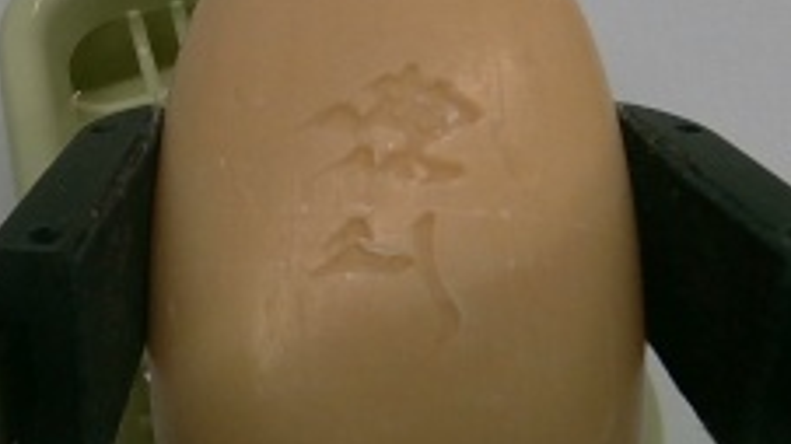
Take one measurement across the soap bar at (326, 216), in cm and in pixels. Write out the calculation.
True span ≈ 5.0 cm
Endpoints: (155, 216), (631, 216)
Span in pixels = 631 - 155 = 476 px
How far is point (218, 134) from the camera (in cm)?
7.9
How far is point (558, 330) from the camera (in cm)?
7.1
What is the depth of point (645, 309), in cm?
8.5
